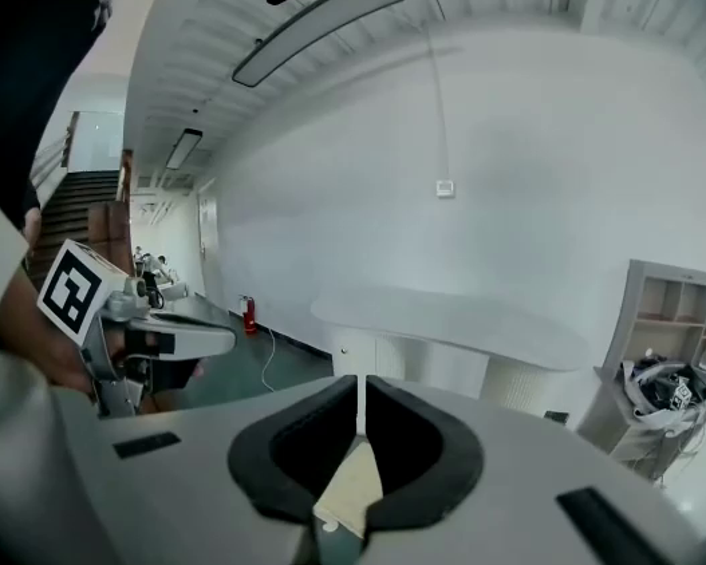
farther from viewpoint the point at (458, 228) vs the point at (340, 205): The point at (340, 205)
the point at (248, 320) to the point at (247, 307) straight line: 0.15 m
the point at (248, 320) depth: 2.10 m
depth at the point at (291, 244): 1.56 m
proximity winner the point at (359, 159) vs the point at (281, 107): The point at (359, 159)
